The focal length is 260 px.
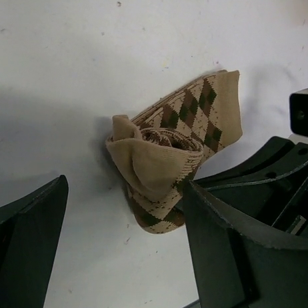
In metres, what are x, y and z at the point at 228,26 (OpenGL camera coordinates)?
(0.072, 0.123, -0.255)

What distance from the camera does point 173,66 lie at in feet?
0.70

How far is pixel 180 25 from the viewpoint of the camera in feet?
0.69

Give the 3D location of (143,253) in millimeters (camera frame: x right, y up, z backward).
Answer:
(-10, -93, -243)

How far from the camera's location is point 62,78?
0.491 ft

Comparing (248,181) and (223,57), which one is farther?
(223,57)

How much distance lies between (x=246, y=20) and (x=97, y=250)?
10.45 inches

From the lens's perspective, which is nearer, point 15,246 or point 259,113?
point 15,246

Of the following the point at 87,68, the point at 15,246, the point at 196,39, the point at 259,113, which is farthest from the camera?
the point at 259,113

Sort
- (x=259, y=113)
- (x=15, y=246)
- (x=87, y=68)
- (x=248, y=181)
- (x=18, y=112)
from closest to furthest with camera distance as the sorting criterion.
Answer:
1. (x=15, y=246)
2. (x=18, y=112)
3. (x=87, y=68)
4. (x=248, y=181)
5. (x=259, y=113)

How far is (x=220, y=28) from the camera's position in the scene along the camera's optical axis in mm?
247

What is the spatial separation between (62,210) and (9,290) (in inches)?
2.31

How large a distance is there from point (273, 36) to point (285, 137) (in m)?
0.17

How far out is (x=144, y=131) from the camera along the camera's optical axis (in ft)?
0.59

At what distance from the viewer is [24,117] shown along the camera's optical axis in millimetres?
140

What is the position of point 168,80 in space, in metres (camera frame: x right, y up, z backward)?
(0.011, 0.060, -0.214)

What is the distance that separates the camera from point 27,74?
13.5 cm

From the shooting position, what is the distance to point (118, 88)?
18.0cm

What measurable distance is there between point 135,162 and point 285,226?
13.2cm

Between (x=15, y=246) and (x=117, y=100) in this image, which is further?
(x=117, y=100)

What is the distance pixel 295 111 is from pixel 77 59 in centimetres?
21.0

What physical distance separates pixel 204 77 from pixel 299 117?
0.10 meters

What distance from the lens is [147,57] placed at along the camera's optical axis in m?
0.19
